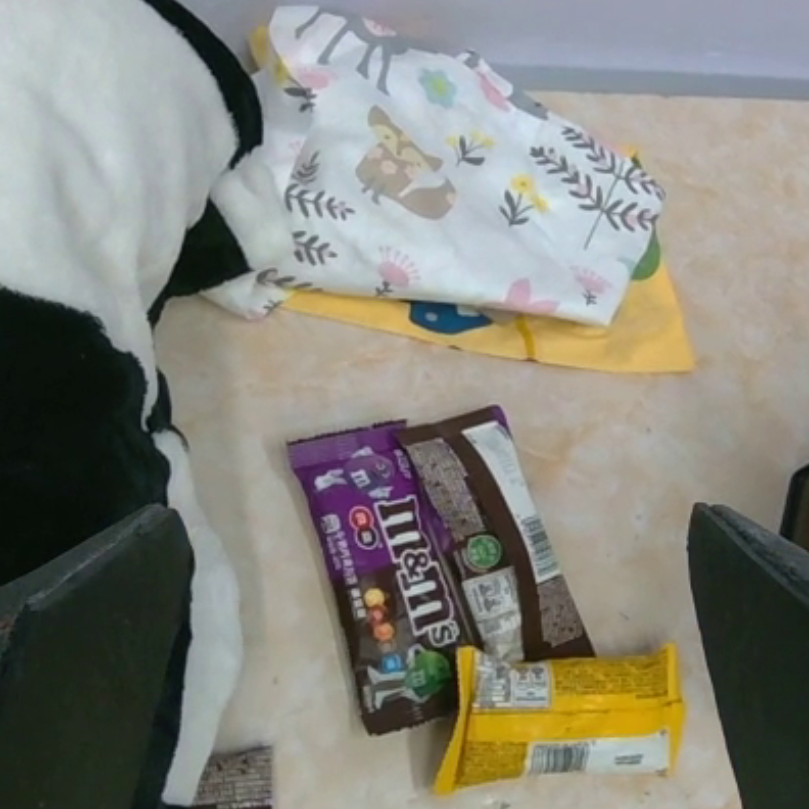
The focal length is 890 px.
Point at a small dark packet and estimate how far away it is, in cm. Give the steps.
Position in the image: (519, 603)
Edge pixels: (450, 559), (541, 525)
Size in the image = √((541 − 450)² + (559 − 525)²) = 97 px
True size ≈ 4.8 cm
Distance = focal length × true size / size in the image = 890 × 4.8 / 97 = 44.0 cm
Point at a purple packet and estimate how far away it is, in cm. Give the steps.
Position in the image: (374, 517)
Edge pixels: (348, 431), (430, 720)
Size in the image = √((430 − 348)² + (720 − 431)²) = 300 px
True size ≈ 13.9 cm
Distance = focal length × true size / size in the image = 890 × 13.9 / 300 = 41.2 cm
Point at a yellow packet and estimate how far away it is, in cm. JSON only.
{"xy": [556, 716], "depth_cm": 39.3}
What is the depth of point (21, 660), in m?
0.090
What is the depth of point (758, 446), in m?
0.529
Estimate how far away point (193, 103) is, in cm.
34.5
